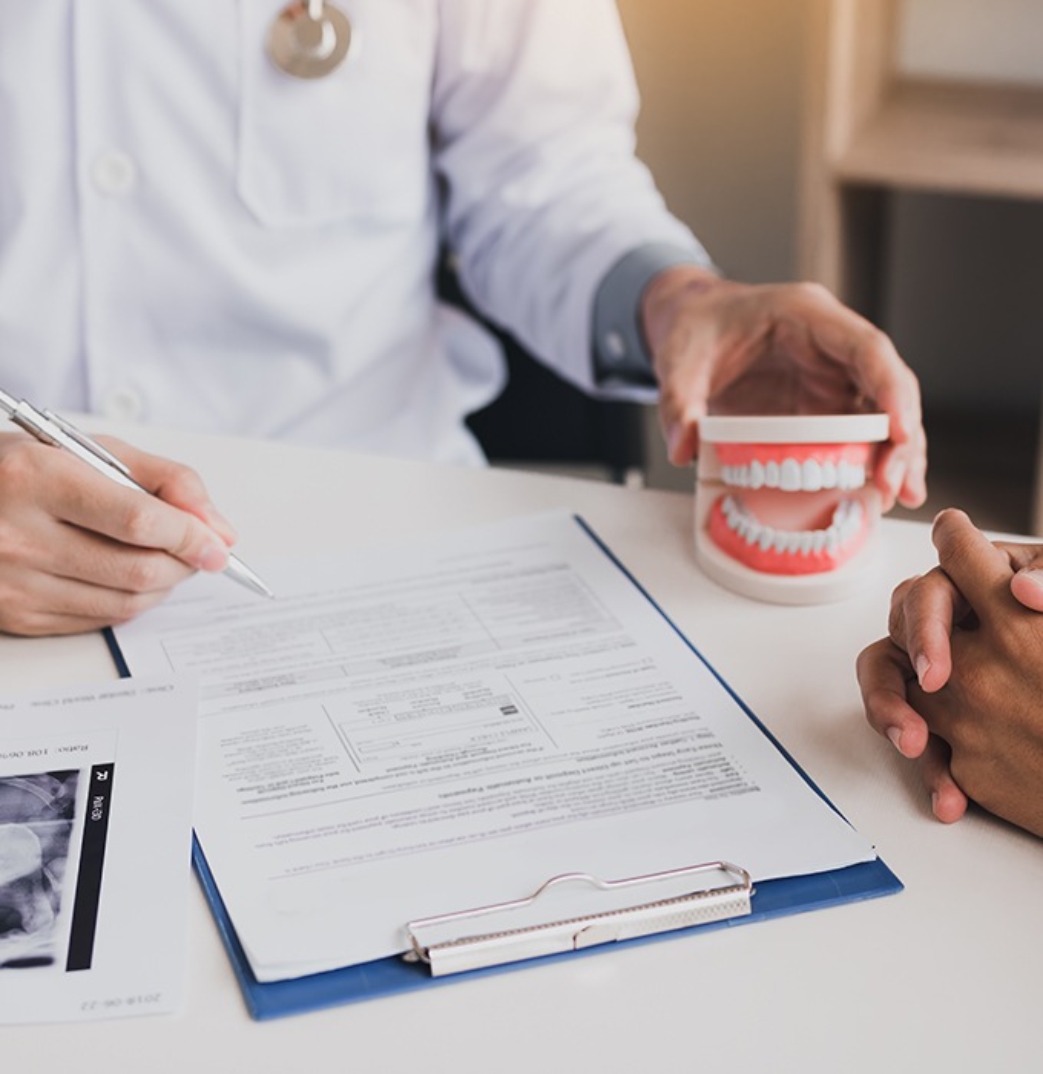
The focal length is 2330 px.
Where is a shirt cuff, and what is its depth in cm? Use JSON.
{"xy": [626, 313], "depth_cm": 116.1}
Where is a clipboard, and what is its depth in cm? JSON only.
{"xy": [552, 933], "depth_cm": 72.9}
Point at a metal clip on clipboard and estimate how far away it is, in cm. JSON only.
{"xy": [580, 929], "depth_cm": 73.0}
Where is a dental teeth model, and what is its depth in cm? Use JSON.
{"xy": [787, 504], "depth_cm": 92.8}
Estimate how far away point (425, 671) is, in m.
0.858
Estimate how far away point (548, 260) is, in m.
1.239
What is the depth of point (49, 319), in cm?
115.4
